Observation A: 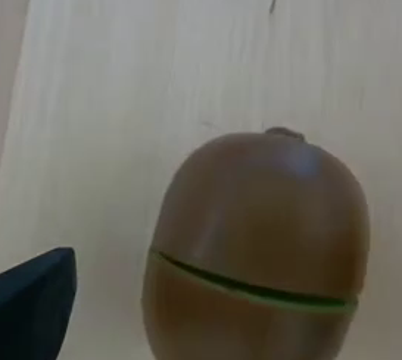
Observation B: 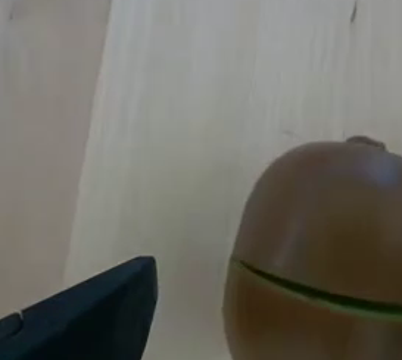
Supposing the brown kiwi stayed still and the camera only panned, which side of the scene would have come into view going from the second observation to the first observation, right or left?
Right
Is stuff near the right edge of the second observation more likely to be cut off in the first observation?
No
